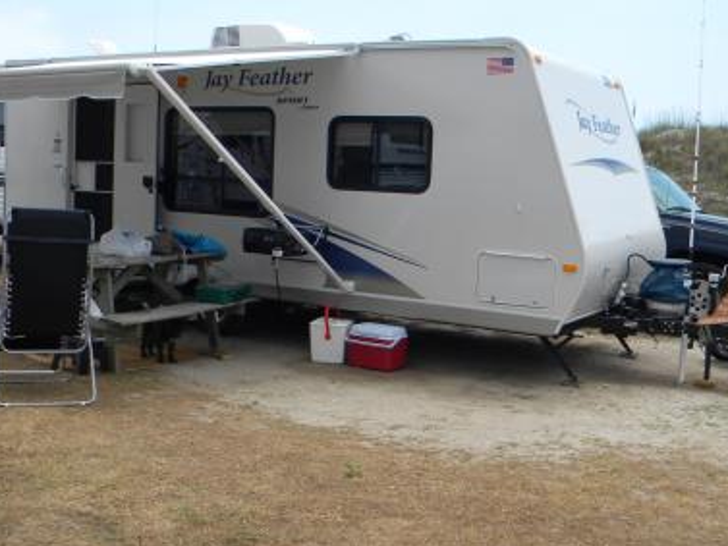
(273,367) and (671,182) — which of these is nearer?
(273,367)

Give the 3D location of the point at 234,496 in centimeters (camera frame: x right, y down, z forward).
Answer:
(-60, 104, 479)

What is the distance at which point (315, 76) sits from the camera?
823cm

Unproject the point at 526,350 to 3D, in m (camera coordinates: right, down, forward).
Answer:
(1.41, 0.67, 9.00)

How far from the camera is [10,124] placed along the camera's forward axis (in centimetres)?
1019

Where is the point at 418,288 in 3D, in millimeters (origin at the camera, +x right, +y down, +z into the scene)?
(407, 117, 7805)

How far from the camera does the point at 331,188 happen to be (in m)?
8.17

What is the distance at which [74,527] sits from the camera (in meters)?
4.33

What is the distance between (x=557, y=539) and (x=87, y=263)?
3.56 m

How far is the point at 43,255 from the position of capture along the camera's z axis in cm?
645

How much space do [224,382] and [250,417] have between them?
3.19 ft

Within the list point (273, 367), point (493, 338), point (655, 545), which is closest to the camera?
point (655, 545)

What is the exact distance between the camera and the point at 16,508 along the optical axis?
4520 mm

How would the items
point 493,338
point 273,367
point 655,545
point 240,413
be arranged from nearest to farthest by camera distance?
point 655,545 < point 240,413 < point 273,367 < point 493,338

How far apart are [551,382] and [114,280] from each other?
3350 mm

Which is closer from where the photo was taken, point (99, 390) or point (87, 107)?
point (99, 390)

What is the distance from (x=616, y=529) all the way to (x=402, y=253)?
3.60 metres

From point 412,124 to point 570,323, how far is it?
1890mm

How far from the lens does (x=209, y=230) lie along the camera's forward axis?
8851 millimetres

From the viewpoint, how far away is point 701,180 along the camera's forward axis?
70.6ft

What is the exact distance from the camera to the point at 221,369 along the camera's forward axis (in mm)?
7631

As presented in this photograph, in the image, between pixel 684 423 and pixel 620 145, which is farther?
pixel 620 145

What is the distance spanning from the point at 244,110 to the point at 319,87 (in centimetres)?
81
